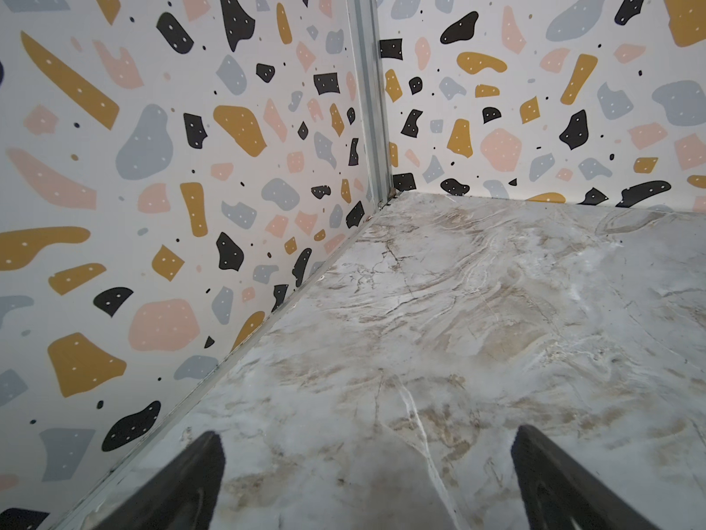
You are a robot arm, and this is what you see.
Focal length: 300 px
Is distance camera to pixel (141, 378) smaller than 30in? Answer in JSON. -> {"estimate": true}
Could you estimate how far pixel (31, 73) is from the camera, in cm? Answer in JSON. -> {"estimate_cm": 21.2}
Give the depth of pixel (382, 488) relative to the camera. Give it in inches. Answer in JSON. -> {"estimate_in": 6.9}
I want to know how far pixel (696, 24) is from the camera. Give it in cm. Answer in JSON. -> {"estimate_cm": 30.0}
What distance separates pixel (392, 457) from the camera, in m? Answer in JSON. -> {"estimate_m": 0.189}
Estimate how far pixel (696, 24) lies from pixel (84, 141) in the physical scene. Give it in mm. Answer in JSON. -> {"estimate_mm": 574}
